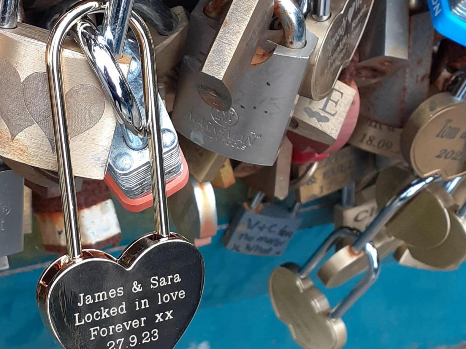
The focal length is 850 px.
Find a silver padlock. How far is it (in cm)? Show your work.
Pixel: (248, 95)
Edges: (210, 150), (295, 4)
Apparent size = sqrt((295 - 210)^2 + (150 - 4)^2) = 169 px
True size: about 4.9 cm
Distance from the camera = focal length * true size / apparent size = 850 * 4.9 / 169 = 24.6 cm
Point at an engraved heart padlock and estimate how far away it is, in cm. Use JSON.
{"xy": [125, 284], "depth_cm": 21.8}
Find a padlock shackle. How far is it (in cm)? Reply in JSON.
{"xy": [64, 131], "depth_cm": 20.4}
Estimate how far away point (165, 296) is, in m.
0.224
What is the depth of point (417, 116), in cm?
31.1
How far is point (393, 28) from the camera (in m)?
0.284
